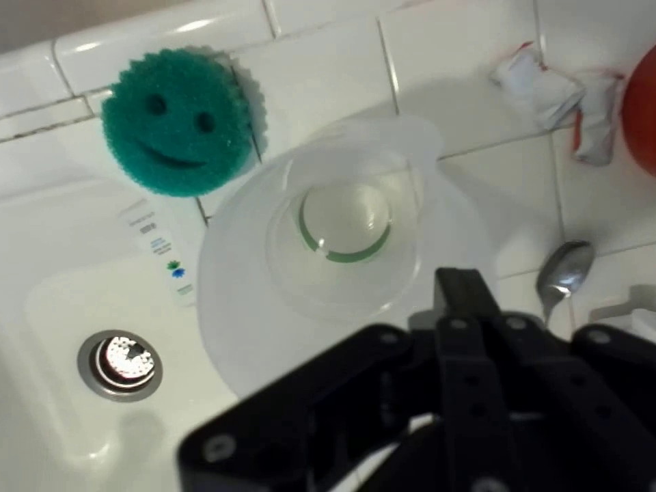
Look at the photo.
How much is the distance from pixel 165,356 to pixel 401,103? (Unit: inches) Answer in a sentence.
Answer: As the crow flies, pixel 165,356 to pixel 401,103 is 19.2 inches.
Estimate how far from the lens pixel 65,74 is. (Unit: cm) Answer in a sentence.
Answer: Pixel 65,74 appears at a camera distance of 38.2 centimeters.
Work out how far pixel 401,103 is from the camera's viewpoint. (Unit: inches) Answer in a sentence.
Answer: From where the picture was taken, pixel 401,103 is about 14.7 inches away.
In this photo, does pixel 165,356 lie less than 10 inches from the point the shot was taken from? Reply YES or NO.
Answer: NO
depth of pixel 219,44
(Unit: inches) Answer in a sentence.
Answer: Pixel 219,44 lies at roughly 14.5 inches from the camera.
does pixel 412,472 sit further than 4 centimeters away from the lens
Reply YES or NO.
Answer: YES
